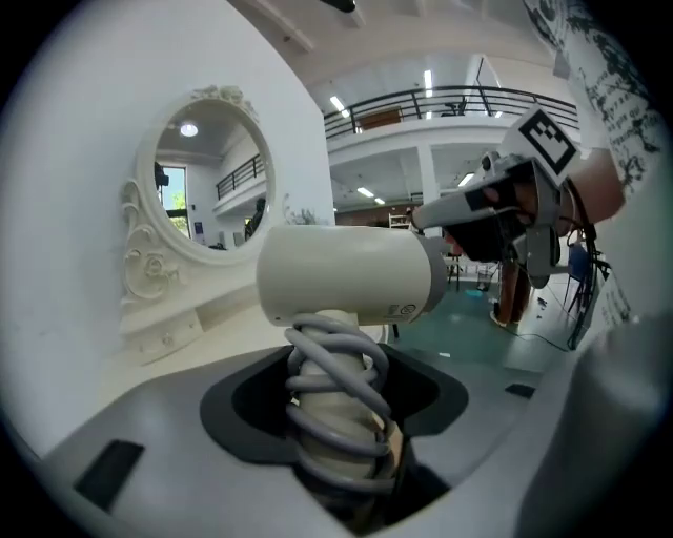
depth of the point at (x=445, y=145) 199.7 centimeters
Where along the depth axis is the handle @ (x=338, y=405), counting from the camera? 5.9 centimeters
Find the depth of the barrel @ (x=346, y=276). 8.8 centimeters
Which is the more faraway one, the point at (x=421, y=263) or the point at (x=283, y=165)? the point at (x=283, y=165)
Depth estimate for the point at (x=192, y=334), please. 28.3 centimeters
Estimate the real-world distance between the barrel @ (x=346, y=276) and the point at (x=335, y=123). 423.6 centimeters
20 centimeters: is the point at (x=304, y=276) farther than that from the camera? no
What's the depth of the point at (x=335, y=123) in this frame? 280.4 centimeters
